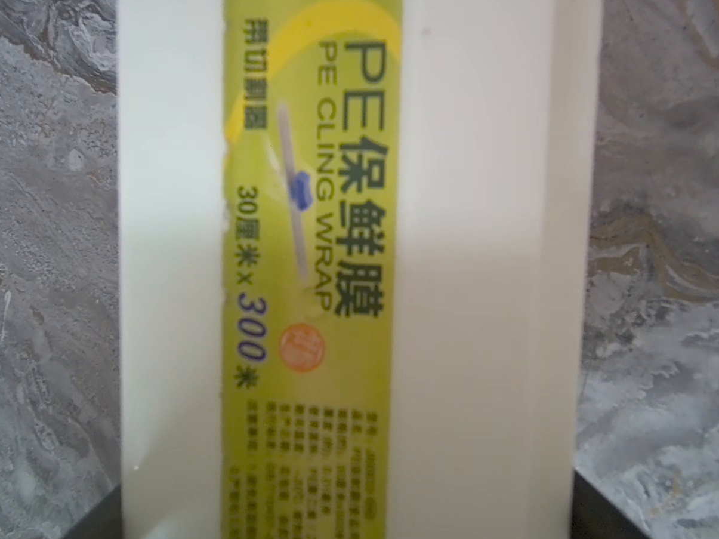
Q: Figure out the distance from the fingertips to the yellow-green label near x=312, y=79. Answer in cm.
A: 8.3 centimetres
